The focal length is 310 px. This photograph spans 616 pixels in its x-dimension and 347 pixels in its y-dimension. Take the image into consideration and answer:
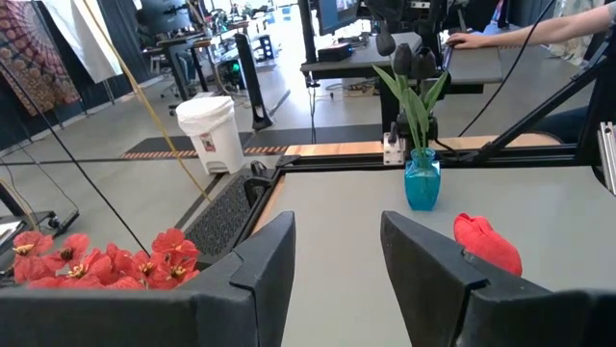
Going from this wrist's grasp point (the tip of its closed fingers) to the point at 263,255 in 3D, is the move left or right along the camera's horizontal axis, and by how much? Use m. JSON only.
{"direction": "left", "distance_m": 0.021}

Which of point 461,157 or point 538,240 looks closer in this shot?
point 538,240

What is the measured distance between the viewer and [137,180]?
2.80 m

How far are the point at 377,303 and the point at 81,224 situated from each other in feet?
8.57

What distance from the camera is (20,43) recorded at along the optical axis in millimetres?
3686

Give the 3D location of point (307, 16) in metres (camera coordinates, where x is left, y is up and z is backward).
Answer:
(0.012, 0.645, -1.253)

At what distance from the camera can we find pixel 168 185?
263.0 centimetres

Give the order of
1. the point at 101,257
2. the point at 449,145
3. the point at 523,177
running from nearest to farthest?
the point at 101,257 → the point at 523,177 → the point at 449,145

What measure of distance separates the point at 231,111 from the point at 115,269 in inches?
93.51

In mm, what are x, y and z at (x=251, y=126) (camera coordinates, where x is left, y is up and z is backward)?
(651, 552, -3456)

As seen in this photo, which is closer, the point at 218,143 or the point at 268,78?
the point at 218,143

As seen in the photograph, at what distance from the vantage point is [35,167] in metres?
3.42

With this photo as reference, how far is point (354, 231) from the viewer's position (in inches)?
24.74

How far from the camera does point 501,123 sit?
2603 mm

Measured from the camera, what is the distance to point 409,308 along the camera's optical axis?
0.08 metres

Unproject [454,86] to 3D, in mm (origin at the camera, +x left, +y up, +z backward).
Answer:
(-522, 327, -1121)

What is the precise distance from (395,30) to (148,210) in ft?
7.54

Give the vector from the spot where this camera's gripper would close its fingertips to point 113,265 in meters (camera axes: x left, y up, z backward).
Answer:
(0.142, -0.040, -0.096)

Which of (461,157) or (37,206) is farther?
(37,206)

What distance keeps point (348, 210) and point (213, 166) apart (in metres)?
2.18

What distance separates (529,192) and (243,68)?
10.138 feet

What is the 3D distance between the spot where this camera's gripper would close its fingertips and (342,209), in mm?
589

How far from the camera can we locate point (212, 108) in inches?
92.25

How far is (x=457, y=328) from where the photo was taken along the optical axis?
61 millimetres

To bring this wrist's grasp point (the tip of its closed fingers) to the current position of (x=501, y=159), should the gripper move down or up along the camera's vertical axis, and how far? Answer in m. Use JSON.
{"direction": "up", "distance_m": 0.060}

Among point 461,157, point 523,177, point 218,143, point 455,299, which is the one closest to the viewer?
point 455,299

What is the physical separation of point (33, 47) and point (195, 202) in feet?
11.29
